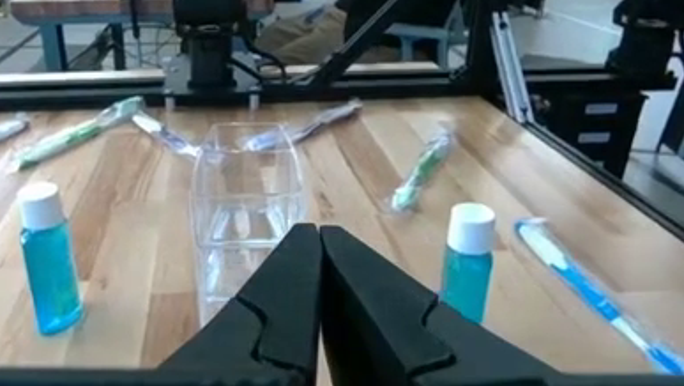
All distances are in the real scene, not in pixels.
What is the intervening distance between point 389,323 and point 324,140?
0.580 meters

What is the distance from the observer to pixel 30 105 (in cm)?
69.6

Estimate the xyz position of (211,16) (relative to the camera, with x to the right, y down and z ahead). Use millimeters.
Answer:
(-160, -216, 678)

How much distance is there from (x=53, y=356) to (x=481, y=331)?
322mm

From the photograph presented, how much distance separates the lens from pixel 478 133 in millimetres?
681

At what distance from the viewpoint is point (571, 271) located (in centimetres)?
43.0

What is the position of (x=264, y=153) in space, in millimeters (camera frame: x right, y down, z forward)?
(-83, -42, 601)

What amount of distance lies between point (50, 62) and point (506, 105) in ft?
4.975

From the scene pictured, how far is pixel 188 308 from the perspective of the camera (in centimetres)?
37.0

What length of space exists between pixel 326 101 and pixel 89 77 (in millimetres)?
351

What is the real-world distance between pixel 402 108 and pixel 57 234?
509mm

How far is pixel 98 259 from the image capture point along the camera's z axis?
0.411 metres

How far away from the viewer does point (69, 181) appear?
521 millimetres

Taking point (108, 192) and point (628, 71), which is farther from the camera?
point (628, 71)

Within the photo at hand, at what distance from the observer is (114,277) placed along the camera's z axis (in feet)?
1.289

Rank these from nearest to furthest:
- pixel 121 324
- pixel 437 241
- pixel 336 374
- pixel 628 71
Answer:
1. pixel 336 374
2. pixel 121 324
3. pixel 437 241
4. pixel 628 71

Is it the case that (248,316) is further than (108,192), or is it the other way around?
(108,192)

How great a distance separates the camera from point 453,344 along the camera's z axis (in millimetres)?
66

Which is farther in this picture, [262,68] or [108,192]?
[262,68]

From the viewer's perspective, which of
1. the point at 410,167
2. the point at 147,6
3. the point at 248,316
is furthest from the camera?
the point at 147,6

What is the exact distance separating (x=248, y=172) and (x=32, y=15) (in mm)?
1475

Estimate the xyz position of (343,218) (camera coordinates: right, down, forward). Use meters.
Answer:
(0.000, 0.021, 0.489)

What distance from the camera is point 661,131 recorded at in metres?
3.233
